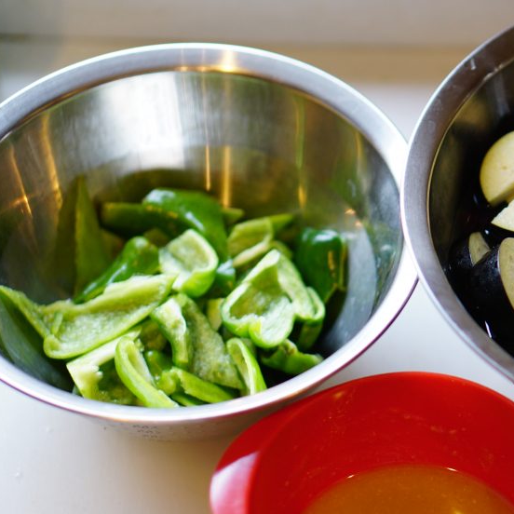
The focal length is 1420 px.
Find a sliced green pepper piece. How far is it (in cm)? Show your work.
Pixel: (103, 315)
Edges: (43, 346), (174, 278)
Size in the image = sqrt((174 - 43)^2 + (346 - 278)^2) = 148 px
Physical size: about 6.5 cm
Depth = focal length * physical size / size in the image = 1420 * 6.5 / 148 = 62.4 cm
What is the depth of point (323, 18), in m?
0.760
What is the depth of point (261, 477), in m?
0.544
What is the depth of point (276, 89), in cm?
65.0
